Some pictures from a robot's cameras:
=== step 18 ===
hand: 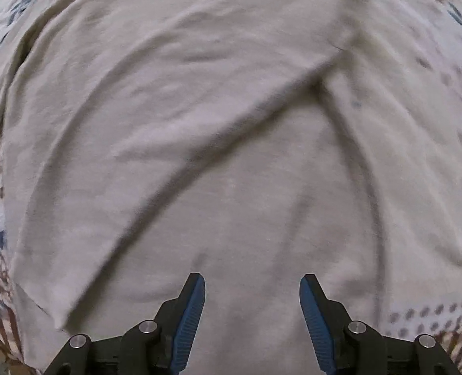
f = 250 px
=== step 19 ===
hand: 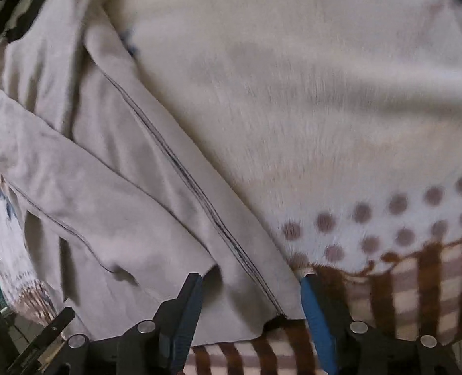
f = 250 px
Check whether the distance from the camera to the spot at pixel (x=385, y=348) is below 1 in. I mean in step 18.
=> No
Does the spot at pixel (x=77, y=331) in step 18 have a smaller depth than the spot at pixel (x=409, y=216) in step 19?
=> No
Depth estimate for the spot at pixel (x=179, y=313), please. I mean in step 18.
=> 3 in
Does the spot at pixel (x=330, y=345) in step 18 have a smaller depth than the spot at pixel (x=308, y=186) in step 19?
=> Yes
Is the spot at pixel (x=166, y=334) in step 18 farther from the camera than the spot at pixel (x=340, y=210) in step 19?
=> No
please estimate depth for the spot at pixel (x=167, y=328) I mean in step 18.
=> 3 in
